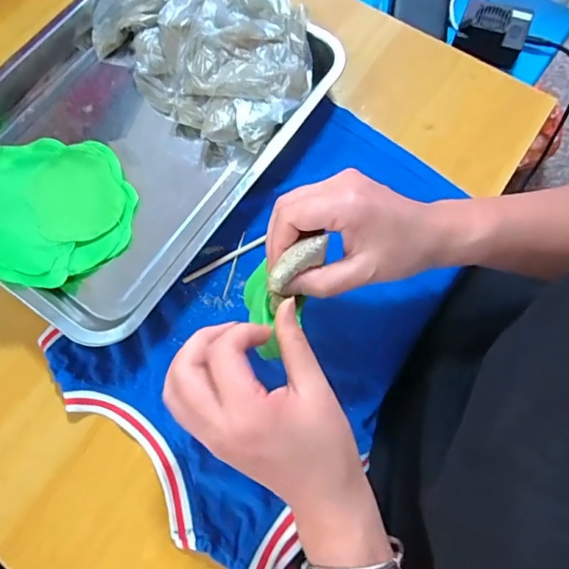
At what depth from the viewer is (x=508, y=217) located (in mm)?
334

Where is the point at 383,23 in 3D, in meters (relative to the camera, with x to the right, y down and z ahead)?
(0.108, -0.286, 0.506)

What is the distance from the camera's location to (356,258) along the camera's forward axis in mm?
297

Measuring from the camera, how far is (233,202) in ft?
1.251

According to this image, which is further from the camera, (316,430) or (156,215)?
(156,215)

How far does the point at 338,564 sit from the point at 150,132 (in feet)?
1.230

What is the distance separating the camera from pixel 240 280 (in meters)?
0.403

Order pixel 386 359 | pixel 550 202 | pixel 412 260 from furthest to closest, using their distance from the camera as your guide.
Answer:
pixel 386 359 → pixel 550 202 → pixel 412 260

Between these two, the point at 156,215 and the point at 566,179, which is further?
the point at 566,179

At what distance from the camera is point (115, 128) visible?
0.436 meters

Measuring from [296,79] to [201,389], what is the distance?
0.304 meters

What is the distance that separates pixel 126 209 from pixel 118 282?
0.067 meters

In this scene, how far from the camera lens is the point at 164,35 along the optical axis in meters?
0.430

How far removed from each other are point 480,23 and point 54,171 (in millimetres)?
541

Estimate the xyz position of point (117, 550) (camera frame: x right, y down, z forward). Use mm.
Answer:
(-124, 194, 355)

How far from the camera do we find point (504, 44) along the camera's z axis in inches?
23.76

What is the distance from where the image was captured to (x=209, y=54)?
1.361 ft

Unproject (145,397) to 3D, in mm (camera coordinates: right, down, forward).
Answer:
(-110, 88, 370)

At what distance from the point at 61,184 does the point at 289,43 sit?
0.826 ft

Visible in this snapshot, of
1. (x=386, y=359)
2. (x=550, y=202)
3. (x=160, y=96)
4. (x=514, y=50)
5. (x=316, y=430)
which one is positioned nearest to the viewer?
(x=316, y=430)

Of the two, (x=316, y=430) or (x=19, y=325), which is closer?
(x=316, y=430)

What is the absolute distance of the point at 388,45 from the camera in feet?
1.667

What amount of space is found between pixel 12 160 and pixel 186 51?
19.0cm
